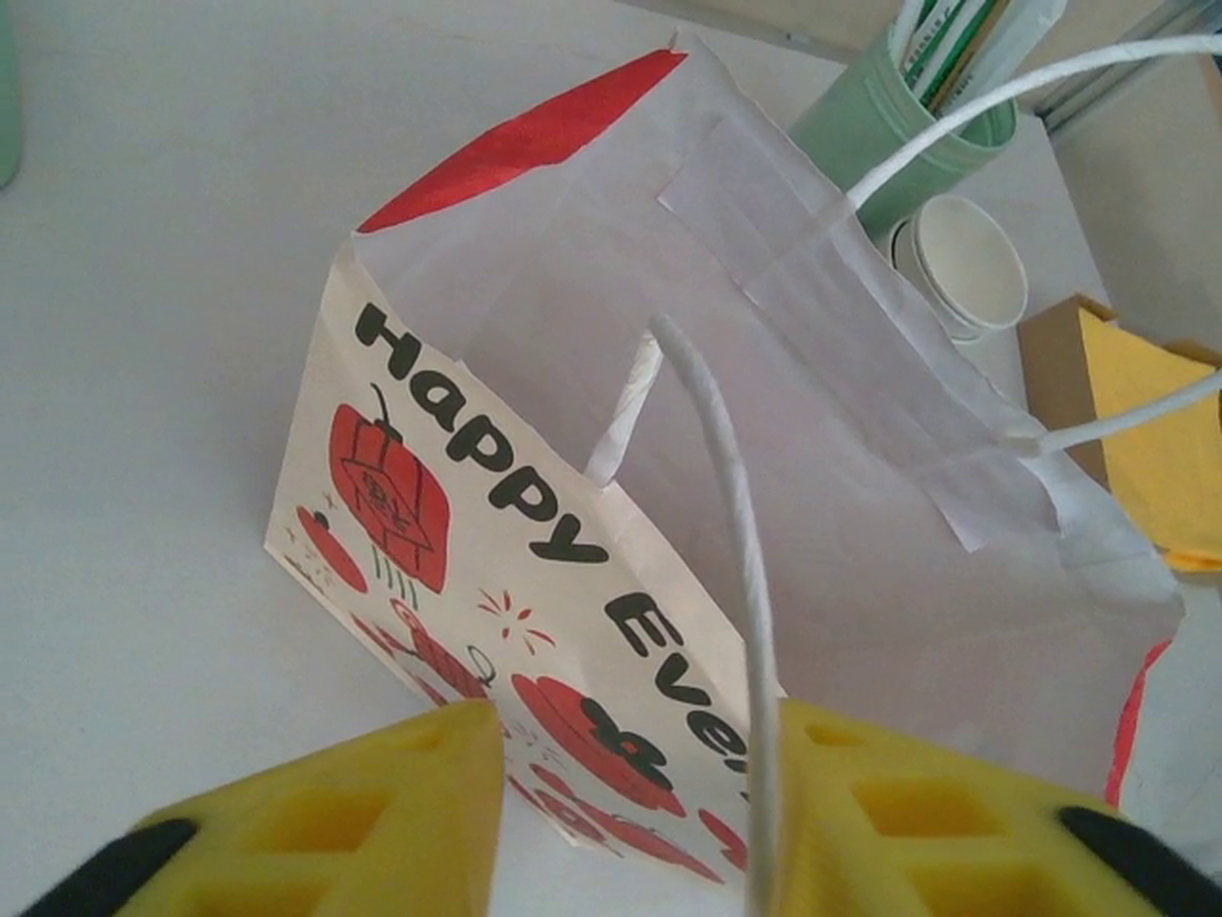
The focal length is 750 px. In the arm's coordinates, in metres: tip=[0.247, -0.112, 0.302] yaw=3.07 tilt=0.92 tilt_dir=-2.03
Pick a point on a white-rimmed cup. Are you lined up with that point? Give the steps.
White-rimmed cup: at (965, 258)
Spot straight below the gripper: (345, 755)
Gap right in the picture ≈ 0.297 m
Gap up in the picture ≈ 0.265 m
Picture right, in the arm's axes = (cos(yaw), sin(yaw)) = (cos(3.07), sin(3.07)) = (-0.997, 0.072)
Picture up, in the arm's axes = (-sin(yaw), cos(yaw)) = (-0.072, -0.997)
Move = gap right × picture right + gap up × picture up = 0.297 × (-0.997, 0.072) + 0.265 × (-0.072, -0.997) = (-0.315, -0.243) m
New position = tip + move = (0.247, -0.112) + (-0.315, -0.243) = (-0.068, -0.355) m
Length of the move = √((-0.315)² + (-0.243)²) = 0.398 m
Lined up (within 0.02 m)? 0.398 ≥ 0.02, so no
